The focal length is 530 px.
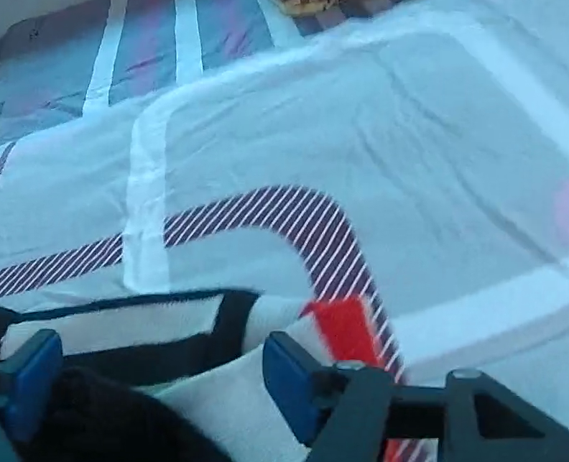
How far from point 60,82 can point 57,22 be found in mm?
481

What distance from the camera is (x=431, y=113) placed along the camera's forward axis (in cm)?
29.9

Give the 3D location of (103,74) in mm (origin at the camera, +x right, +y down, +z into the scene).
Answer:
(-389, -349, 1099)

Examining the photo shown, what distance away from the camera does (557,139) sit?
10.37 inches

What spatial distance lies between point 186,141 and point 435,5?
0.741 feet

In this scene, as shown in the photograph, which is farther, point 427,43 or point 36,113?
point 36,113

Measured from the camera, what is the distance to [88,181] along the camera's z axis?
0.326 m

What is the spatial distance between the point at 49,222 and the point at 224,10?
102.0cm

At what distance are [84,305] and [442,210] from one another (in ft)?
0.585

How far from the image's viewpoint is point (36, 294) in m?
0.263

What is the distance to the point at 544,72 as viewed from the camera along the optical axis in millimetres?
303

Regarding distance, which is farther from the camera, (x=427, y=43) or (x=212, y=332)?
(x=427, y=43)

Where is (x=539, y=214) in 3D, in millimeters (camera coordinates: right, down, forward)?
(122, -7, 233)

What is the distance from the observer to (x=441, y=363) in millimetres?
195

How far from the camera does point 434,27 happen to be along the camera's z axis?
36.3cm

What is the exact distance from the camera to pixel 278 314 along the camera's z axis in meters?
0.213

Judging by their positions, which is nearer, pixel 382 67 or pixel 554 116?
pixel 554 116

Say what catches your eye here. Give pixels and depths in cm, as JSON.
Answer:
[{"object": "garment", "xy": [149, 339], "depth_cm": 22.5}]
